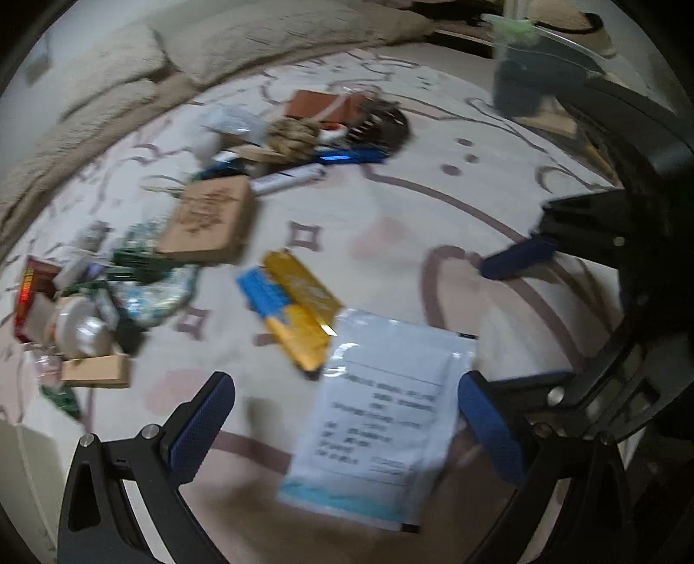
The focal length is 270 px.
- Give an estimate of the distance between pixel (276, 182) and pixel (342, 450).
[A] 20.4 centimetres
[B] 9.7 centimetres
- A
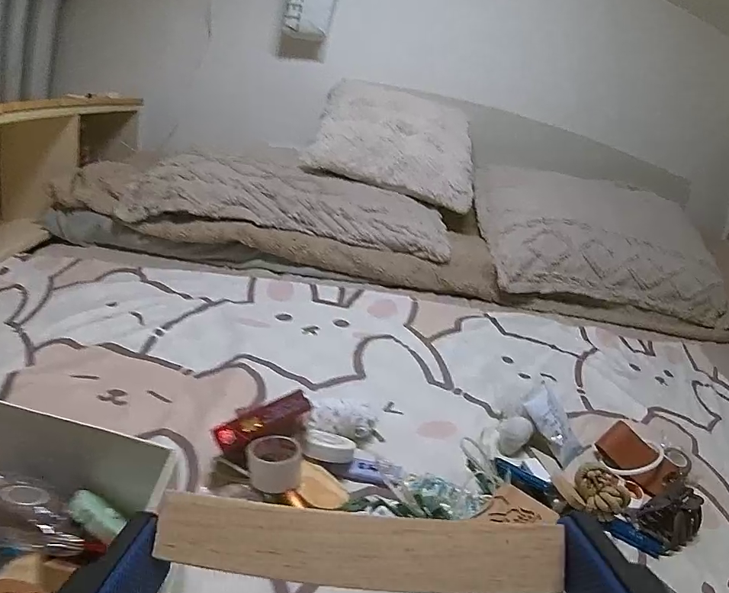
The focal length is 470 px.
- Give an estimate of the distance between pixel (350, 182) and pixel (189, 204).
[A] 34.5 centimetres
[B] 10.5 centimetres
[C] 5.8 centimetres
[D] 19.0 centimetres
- A
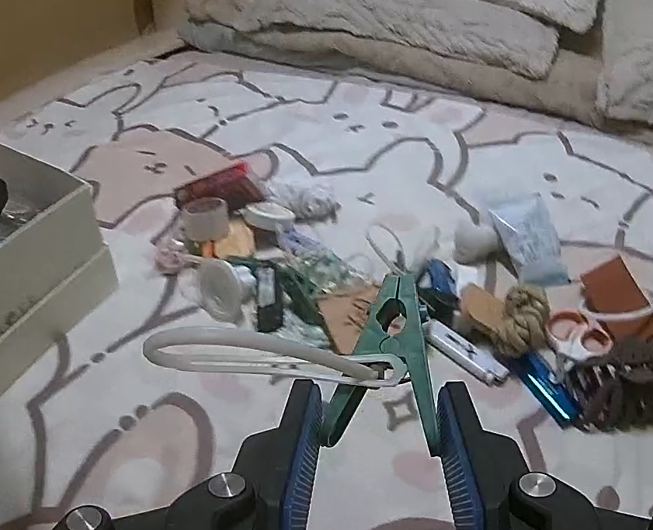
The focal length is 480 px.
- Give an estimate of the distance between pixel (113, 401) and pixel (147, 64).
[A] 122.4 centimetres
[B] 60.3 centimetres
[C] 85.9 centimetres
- C
